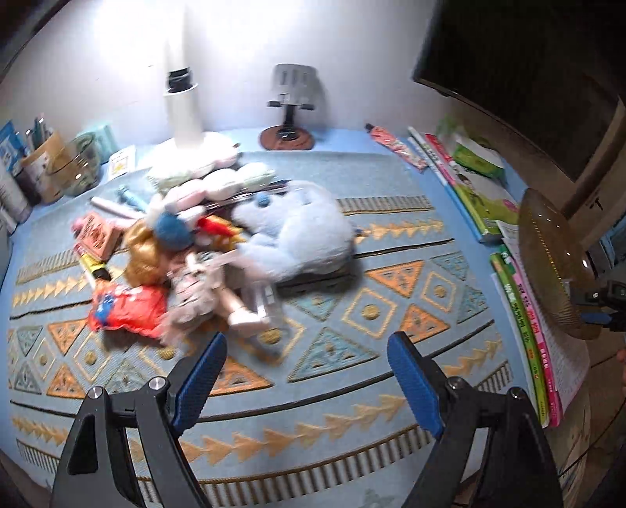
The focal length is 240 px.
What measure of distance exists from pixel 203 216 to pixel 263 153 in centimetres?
16.3

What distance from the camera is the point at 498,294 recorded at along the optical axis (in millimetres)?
271

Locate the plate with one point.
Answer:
[556, 266]

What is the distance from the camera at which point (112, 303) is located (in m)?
0.169

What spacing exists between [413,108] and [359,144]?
14.2cm

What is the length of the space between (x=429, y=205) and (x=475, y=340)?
0.211 meters

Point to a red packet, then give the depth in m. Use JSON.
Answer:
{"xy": [125, 309], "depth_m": 0.172}

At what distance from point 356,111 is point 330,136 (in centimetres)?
6.9

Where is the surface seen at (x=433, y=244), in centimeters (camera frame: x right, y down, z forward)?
(17.2, -3.4, 29.4)

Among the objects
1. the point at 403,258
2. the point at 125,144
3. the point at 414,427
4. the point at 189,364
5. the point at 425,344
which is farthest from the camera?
the point at 125,144

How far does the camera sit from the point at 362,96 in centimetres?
33.3

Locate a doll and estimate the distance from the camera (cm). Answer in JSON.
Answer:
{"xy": [204, 289], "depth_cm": 15.9}

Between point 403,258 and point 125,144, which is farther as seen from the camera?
point 125,144

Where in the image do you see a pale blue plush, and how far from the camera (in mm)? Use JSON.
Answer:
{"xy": [305, 231], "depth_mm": 203}

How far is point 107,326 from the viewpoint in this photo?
0.534 ft

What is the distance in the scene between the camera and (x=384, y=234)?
0.940 ft

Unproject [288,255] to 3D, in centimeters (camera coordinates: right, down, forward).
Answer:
(-1.6, -1.1, 20.0)

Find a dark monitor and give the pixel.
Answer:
(528, 70)

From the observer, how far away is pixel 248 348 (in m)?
0.203

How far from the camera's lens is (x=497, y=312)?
257mm

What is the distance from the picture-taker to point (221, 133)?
35.3cm

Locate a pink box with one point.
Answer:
[96,235]

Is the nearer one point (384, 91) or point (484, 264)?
point (484, 264)
